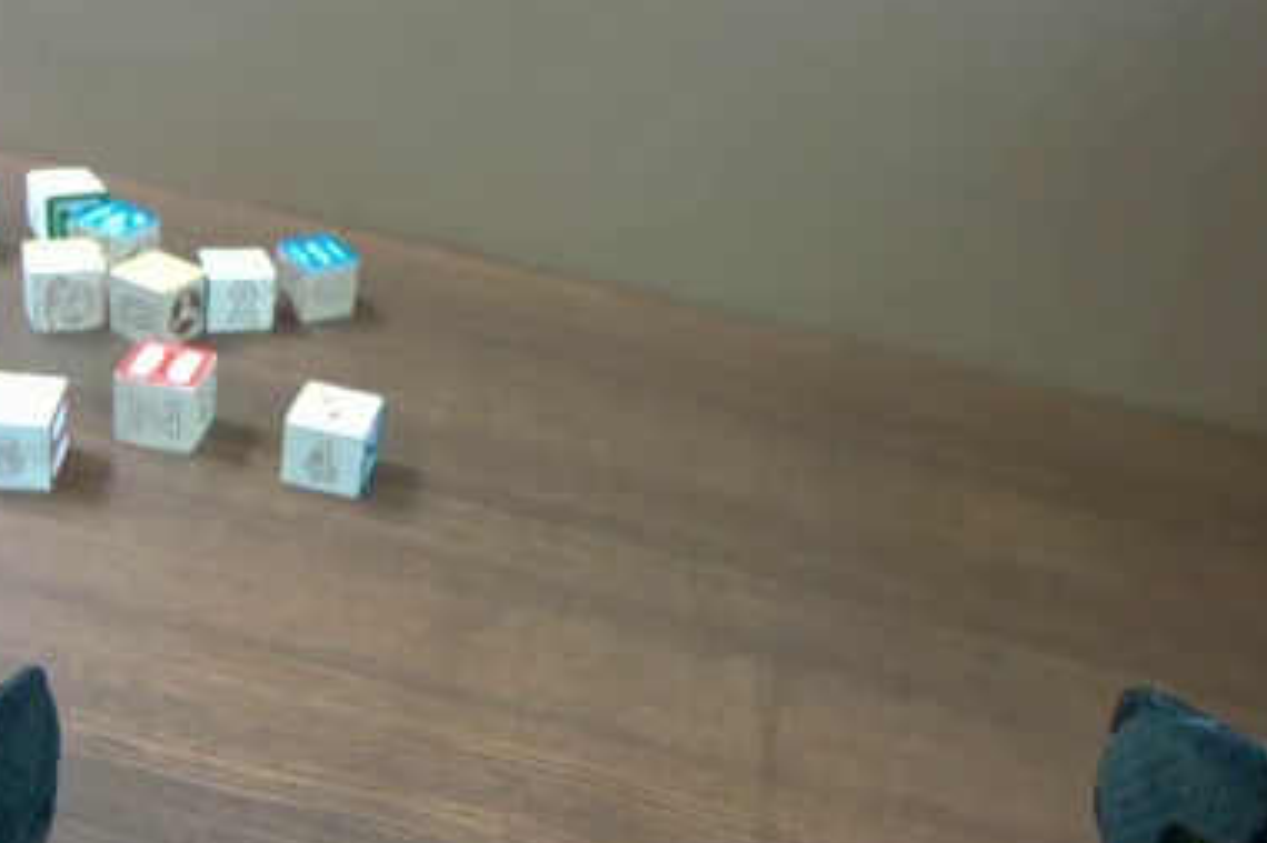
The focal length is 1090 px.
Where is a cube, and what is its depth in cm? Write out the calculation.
Position in the image: (8, 411)
Edges: (8, 486), (14, 373)
Size in the image = √((14 − 8)² + (486 − 373)²) = 113 px
Physical size ≈ 3.9 cm
Distance = focal length × physical size ÷ size in the image = 1090 × 3.9 ÷ 113 = 37.6 cm
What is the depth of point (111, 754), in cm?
28.8
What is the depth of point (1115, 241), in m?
0.598
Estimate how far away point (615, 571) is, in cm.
40.2
